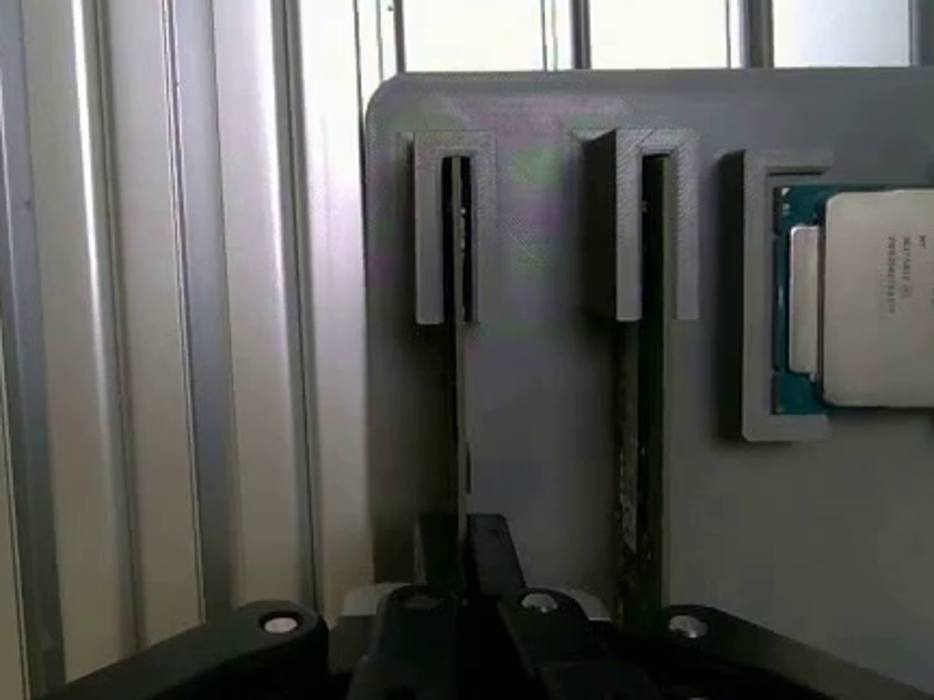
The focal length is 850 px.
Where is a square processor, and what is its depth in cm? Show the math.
Pixel: (904, 297)
Endpoints: (908, 189), (908, 407)
Size in the image = 407 - 189 = 218 px
True size ≈ 4.2 cm
Distance = focal length × true size / size in the image = 850 × 4.2 / 218 = 16.4 cm
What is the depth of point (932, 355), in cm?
16.3
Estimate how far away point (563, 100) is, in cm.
17.4
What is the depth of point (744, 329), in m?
0.166
